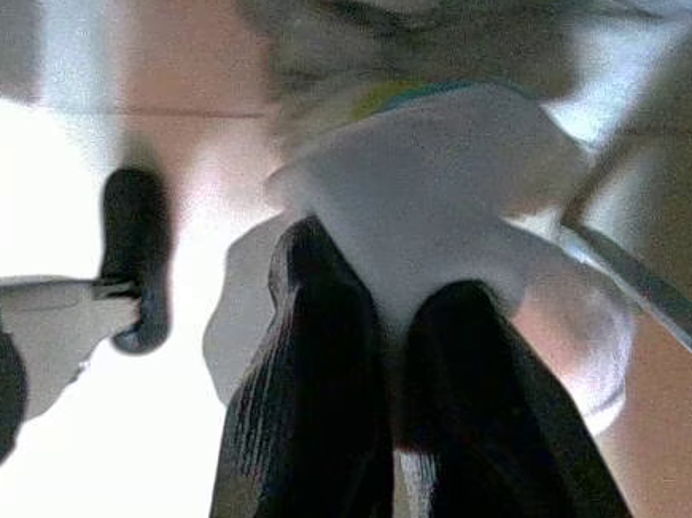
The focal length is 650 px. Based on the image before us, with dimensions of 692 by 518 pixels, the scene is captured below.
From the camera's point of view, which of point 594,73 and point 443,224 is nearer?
point 443,224

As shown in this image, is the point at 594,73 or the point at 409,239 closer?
the point at 409,239

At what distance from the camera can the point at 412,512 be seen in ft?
0.246

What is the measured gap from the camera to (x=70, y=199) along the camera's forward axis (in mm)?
650

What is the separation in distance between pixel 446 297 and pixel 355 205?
0.072 ft

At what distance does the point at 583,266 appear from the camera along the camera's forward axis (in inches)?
4.25

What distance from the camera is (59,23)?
62.9 centimetres

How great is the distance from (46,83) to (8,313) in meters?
0.350

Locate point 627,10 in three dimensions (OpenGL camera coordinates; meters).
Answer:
(0.230, 0.203, -0.520)

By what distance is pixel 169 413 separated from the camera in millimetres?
673

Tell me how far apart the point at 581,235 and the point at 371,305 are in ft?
1.765

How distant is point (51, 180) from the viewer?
2.128 ft

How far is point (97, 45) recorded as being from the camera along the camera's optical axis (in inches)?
24.71

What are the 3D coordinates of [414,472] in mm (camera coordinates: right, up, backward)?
(7, -23, -73)

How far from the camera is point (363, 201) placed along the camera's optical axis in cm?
9.0

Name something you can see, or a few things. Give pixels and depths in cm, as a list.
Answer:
- white garment [447, 181]: 9.6 cm

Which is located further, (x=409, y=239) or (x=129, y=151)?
(x=129, y=151)

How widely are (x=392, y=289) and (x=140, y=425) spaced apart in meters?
0.661
